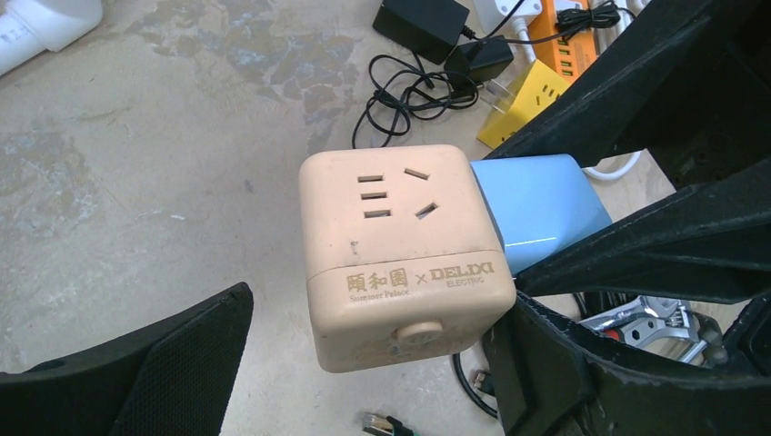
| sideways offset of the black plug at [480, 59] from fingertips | 3.3 inches to the right. |
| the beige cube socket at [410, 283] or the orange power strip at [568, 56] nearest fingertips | The beige cube socket. |
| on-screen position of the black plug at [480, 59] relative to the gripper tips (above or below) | Above. |
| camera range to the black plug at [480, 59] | 12.9 inches. |
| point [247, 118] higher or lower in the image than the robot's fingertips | Higher. |
